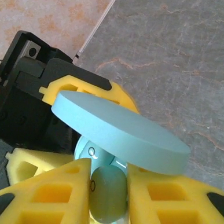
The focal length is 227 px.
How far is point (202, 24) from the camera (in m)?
0.42
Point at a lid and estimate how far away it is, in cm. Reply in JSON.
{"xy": [118, 131], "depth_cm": 6.9}
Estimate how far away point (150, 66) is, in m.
0.47
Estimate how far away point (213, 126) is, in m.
0.35
